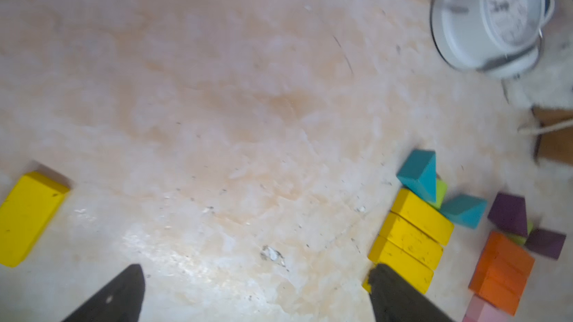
What is the forward (approach-axis) distance from the jaw tips to the small yellow block located at (11, 233) (cm)? Return JSON.
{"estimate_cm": 6.5}

To get my fingers lined up with the short yellow block located at (400, 232), which way and how far do I move sideways (cm)? Return JSON. Positive means right.
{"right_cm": 17.2}

how far away is the short yellow block located at (400, 232) from the camera in this shot
(in cm) Return JSON.
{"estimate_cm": 27.6}

With respect to the gripper, is the small yellow block located at (11, 233) located on the left or on the right? Return JSON.
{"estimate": "left"}

